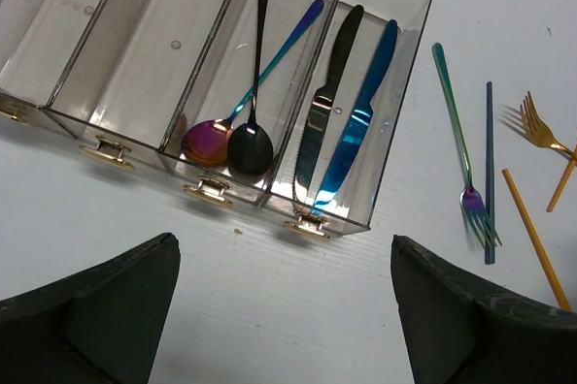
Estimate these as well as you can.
Horizontal alignment with the iridescent teal fork near (473, 207) requires moving which way, left or right? Answer: right
I need to know whether the gold fork near (540, 136) is less than 17 centimeters from the hand's fingertips. Answer: no
If the gripper were to line up with the spoon near (251, 148), would it shift left or right? Answer: left
In the approach direction, what's the distance between the fingertips and the spoon near (251, 148), in cm? Number only. Answer: 15.1
